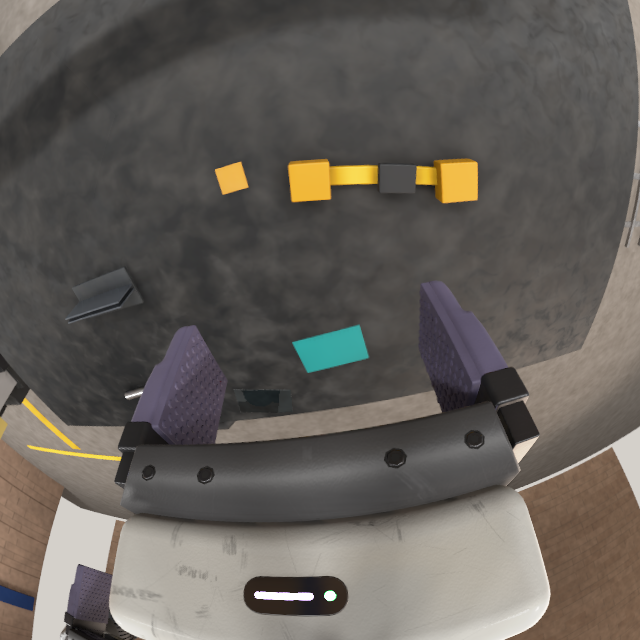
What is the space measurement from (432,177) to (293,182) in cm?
14.9

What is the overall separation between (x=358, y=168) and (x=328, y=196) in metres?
0.04

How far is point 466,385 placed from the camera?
8.0 cm

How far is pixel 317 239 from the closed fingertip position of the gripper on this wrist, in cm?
23.1

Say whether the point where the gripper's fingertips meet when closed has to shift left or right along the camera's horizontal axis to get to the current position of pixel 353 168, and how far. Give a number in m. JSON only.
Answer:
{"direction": "right", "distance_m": 0.038}

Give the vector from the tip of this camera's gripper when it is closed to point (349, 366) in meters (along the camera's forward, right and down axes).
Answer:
(0.343, 0.050, 0.066)

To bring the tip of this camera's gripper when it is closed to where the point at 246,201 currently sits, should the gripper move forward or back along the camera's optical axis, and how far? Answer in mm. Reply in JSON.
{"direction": "forward", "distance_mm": 175}

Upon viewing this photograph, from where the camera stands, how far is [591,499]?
3.75 m

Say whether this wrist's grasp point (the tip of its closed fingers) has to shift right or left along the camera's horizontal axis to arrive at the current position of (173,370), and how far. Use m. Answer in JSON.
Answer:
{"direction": "left", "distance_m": 0.051}

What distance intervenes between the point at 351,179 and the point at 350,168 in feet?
0.04

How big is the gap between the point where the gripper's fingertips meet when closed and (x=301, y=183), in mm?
204

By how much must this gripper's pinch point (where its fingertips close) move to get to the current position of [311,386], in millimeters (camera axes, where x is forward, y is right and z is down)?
(371, -11, 104)

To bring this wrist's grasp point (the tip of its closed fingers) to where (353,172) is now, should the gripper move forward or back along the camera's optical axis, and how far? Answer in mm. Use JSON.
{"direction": "forward", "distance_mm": 153}

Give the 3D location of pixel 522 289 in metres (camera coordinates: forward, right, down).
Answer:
(0.393, 0.311, -0.047)

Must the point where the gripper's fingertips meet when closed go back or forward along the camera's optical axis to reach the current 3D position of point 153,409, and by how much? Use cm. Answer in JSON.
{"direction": "back", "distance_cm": 4.3}

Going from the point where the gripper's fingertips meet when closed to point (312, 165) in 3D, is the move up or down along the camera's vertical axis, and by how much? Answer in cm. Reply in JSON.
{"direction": "up", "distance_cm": 15.7}

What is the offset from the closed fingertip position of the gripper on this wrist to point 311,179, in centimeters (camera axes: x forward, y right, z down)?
(14.4, -0.5, -14.5)

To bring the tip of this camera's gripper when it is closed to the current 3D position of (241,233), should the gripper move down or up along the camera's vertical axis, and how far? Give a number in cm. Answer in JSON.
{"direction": "up", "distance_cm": 10.7}

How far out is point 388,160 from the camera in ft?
0.93

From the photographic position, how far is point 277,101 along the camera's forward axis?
241 mm
